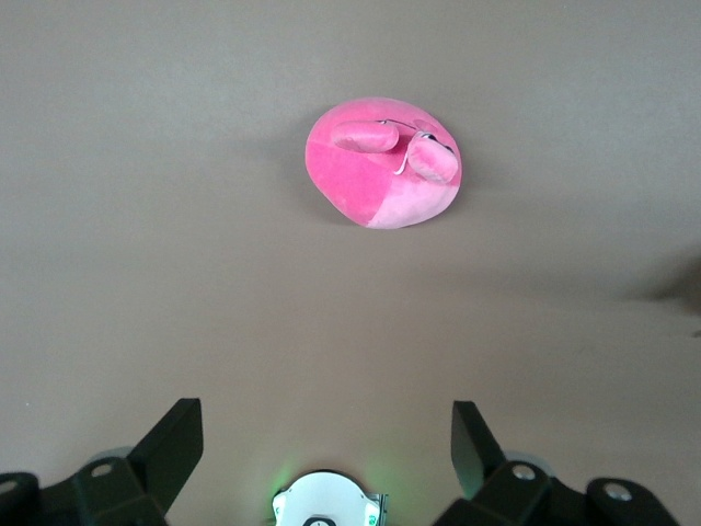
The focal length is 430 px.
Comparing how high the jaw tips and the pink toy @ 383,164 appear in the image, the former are lower.
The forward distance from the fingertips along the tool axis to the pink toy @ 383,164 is 28.1 cm.
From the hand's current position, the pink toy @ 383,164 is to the right.
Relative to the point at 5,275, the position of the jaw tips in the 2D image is lower.
